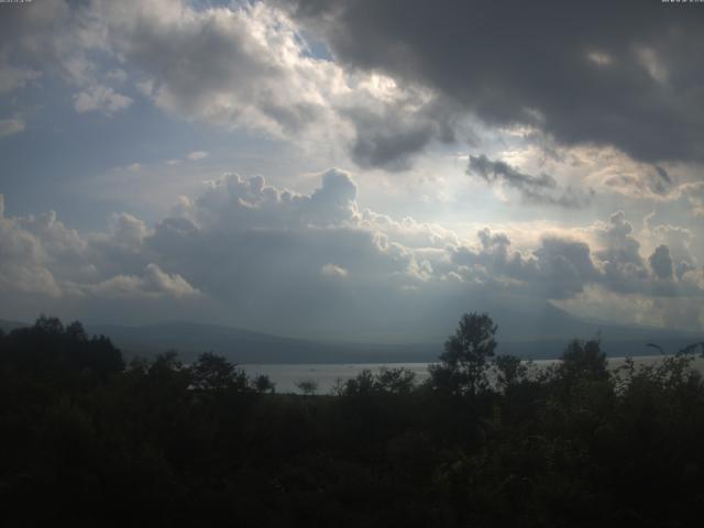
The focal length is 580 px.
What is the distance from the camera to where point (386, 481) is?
87.2 feet

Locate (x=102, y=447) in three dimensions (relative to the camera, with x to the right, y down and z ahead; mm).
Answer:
(-10436, 7671, 24266)

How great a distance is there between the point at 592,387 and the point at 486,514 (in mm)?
4452

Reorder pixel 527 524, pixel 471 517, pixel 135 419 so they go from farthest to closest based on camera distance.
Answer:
pixel 135 419, pixel 471 517, pixel 527 524

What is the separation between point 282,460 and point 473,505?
865 inches

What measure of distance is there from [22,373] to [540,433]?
50.9 meters

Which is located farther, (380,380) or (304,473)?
(380,380)

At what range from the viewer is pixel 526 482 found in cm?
1559

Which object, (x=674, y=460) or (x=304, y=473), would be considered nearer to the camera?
(x=674, y=460)

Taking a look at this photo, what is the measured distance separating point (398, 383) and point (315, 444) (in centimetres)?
1122

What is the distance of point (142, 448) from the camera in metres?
25.3

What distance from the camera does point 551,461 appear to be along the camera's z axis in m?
13.7

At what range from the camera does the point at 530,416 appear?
98.3 ft

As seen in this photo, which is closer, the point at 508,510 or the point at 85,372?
the point at 508,510

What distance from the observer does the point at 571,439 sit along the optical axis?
15.0 m

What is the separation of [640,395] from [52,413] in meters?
23.2

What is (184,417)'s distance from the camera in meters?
32.2

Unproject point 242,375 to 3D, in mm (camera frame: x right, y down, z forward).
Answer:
(-8478, 8648, 44875)

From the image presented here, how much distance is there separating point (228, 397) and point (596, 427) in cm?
3197

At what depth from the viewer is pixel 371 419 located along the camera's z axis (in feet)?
143

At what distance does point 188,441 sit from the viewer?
30984 mm

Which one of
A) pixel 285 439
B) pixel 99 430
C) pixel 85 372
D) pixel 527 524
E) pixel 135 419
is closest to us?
pixel 527 524

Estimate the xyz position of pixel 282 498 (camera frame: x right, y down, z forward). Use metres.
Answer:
(-2.93, 9.86, 24.33)
